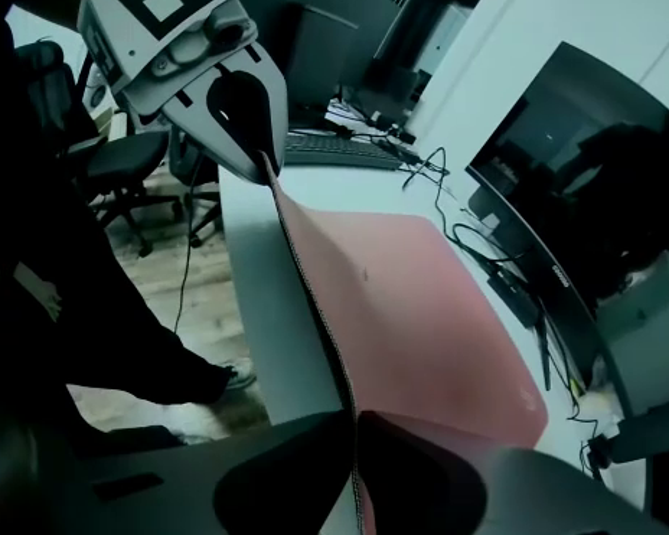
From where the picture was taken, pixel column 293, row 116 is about 55.1 centimeters away.
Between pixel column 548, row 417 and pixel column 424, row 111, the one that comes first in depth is pixel column 548, row 417.
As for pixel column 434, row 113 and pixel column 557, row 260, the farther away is pixel column 434, row 113.
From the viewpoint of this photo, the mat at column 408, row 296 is 27.0 centimeters away.
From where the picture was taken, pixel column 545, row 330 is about 29.6 centimeters away.
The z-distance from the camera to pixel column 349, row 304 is 23.6 centimeters.
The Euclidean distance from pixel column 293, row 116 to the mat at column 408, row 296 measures 57.1 centimeters.
